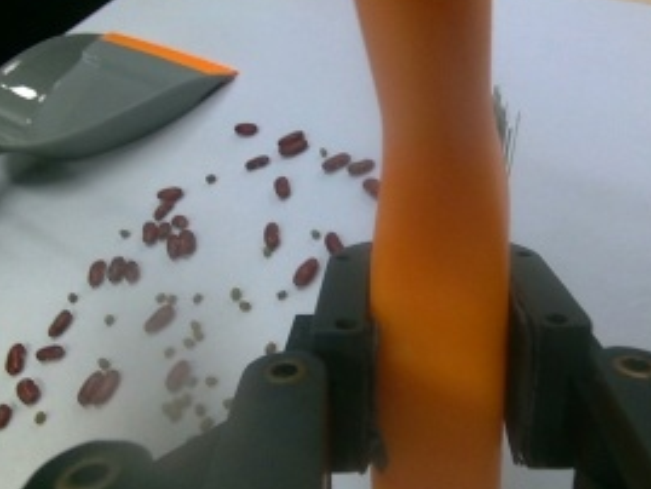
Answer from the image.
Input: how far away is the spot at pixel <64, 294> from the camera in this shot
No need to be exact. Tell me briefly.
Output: Estimated at 307 millimeters.
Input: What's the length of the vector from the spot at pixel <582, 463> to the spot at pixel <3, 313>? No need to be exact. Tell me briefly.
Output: I get 326 millimeters.
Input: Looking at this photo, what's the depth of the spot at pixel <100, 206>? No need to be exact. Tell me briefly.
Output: That's 346 millimeters.
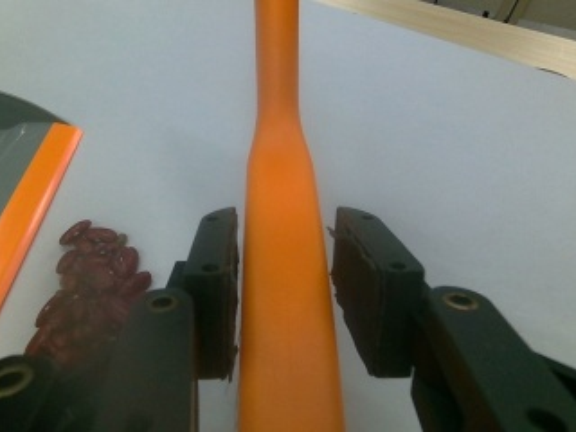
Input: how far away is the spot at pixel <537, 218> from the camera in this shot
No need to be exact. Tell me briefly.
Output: Estimated at 205 millimeters.
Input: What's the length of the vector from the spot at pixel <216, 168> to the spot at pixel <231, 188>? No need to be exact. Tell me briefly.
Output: I get 17 millimeters.
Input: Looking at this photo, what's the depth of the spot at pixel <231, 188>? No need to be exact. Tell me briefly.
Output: That's 205 millimeters.
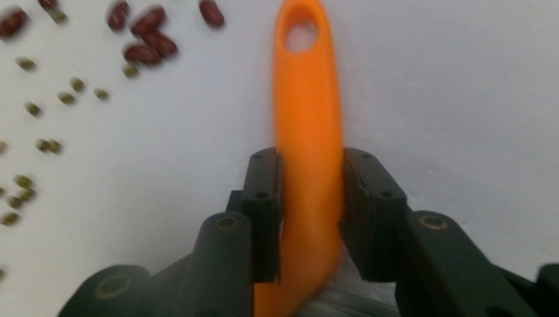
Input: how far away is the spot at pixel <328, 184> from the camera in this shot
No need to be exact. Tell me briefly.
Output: Estimated at 87 millimeters.
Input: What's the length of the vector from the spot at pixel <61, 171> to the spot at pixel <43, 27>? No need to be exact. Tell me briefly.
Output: I get 71 millimeters.
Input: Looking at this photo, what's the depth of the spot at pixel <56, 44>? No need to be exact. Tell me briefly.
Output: That's 138 millimeters.
